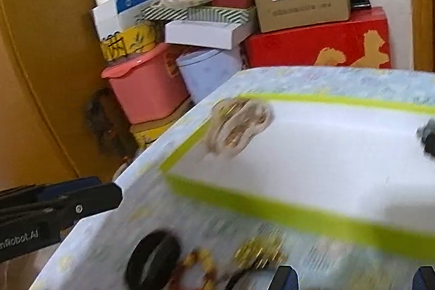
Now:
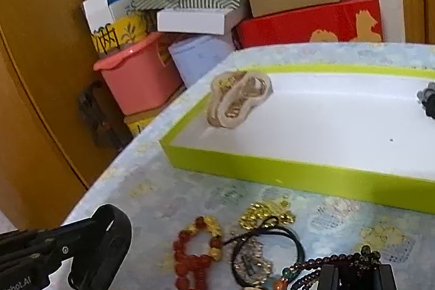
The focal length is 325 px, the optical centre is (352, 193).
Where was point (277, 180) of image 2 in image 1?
[272, 216]
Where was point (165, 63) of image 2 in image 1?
[172, 74]
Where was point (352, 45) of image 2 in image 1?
[356, 70]
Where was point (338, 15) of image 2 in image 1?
[346, 33]
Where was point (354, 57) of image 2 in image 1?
[357, 85]
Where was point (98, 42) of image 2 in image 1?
[106, 50]
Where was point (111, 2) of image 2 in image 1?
[121, 10]
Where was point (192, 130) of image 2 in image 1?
[192, 156]
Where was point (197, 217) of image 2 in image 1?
[193, 248]
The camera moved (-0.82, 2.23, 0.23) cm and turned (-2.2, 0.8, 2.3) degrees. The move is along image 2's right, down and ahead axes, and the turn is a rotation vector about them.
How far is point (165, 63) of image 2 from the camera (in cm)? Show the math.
In image 1: (172, 74)
Lens distortion: too large to triangulate
Depth by eye ≈ 77.3 cm
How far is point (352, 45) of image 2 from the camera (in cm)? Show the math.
In image 1: (356, 70)
Lens distortion: too large to triangulate
Depth by eye ≈ 44.7 cm
